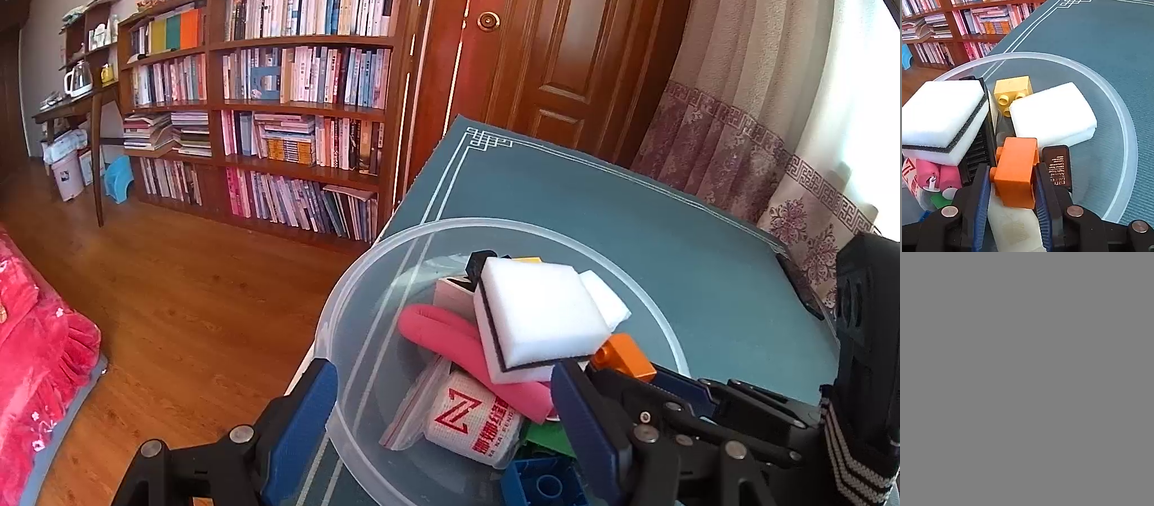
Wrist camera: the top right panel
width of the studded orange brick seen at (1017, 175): 2.3 cm
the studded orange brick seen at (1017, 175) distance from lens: 10.7 cm
